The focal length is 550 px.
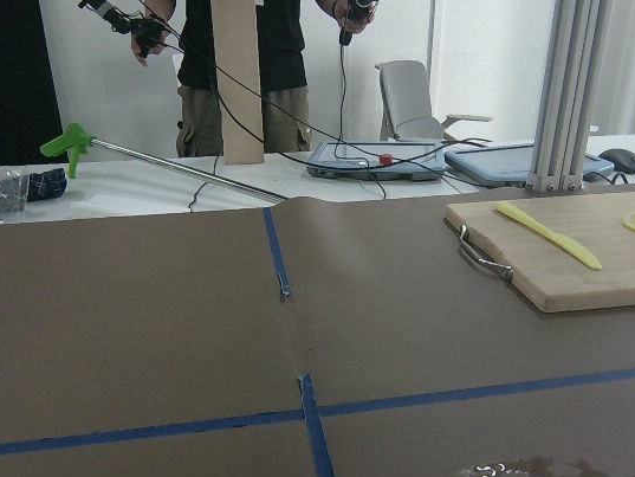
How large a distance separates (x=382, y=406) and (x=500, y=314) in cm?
16.1

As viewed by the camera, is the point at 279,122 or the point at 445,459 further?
the point at 279,122

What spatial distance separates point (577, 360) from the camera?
1.333 ft

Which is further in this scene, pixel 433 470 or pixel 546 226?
pixel 546 226

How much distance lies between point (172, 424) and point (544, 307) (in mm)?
313

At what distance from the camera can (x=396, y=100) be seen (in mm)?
2218

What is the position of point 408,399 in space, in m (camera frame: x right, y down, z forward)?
(0.061, 0.108, 0.369)

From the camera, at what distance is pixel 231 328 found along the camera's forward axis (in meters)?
0.45

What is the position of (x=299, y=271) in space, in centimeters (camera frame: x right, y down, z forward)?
(-1.8, 3.3, 54.6)

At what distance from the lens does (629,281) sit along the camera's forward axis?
0.48 meters

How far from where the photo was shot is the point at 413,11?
251.4 cm

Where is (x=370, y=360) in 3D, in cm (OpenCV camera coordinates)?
(4.0, 9.1, 41.0)

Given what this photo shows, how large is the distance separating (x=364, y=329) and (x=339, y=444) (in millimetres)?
129

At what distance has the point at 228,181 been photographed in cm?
103.7

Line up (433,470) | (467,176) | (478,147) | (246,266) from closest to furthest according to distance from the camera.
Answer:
(433,470) < (246,266) < (467,176) < (478,147)

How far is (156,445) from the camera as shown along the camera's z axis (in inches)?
13.11

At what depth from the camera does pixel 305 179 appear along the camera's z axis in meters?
1.18

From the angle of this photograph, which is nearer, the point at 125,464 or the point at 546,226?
the point at 125,464

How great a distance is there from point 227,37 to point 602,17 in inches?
30.39

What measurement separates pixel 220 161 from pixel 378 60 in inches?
59.11

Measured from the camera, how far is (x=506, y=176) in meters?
1.09

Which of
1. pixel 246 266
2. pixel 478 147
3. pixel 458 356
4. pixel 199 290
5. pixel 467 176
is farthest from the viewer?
pixel 478 147

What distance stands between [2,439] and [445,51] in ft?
8.53
